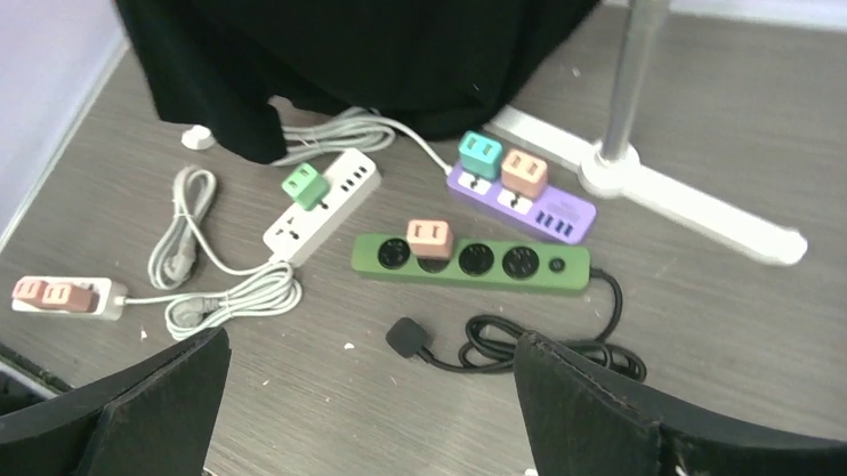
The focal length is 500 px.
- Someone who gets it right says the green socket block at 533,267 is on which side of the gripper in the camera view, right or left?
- right
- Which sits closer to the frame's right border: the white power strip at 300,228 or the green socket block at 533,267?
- the green socket block
